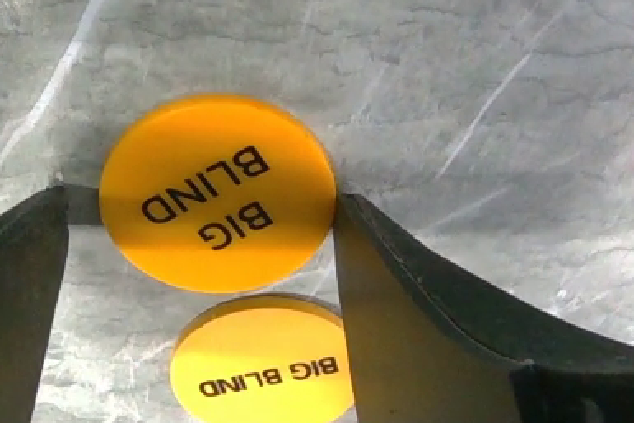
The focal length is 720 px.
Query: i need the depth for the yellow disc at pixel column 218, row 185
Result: 146 mm
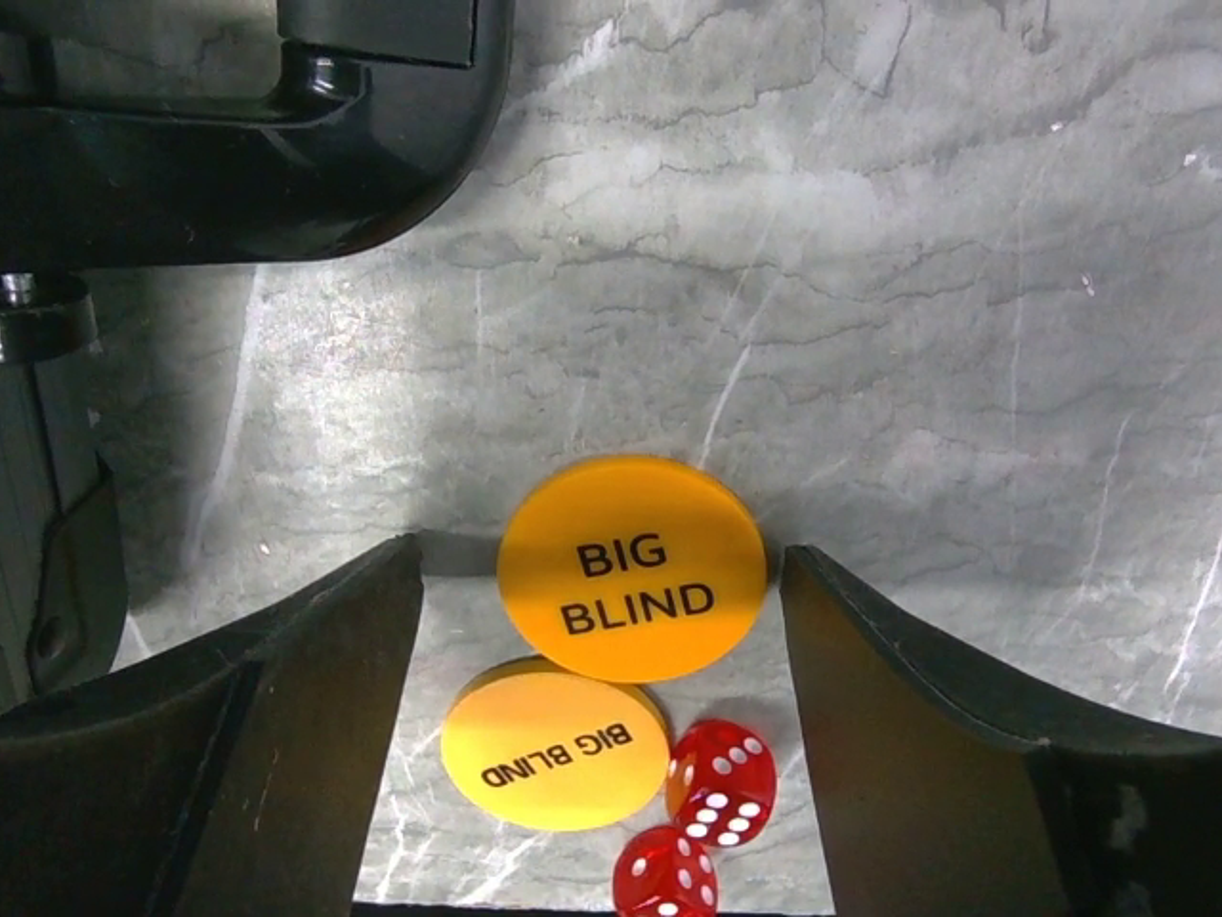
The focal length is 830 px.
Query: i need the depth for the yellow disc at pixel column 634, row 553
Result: 148 mm
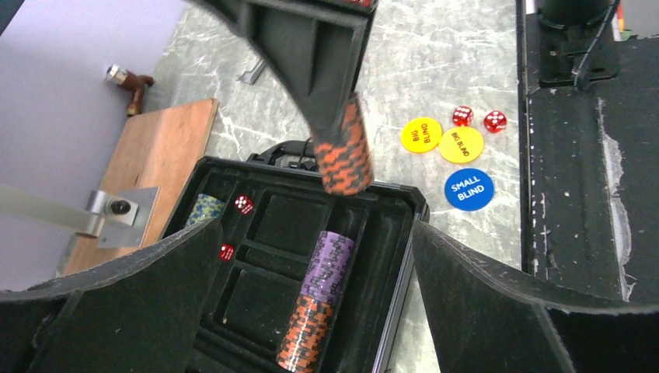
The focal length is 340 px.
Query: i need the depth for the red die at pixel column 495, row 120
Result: 360 mm
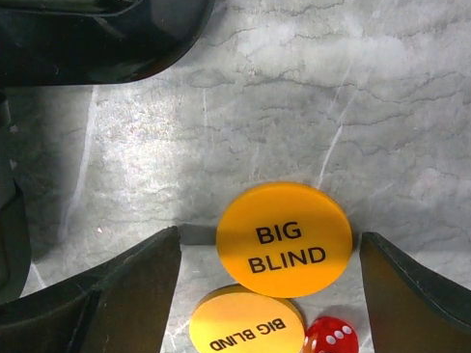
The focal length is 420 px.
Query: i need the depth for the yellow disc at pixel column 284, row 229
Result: 147 mm
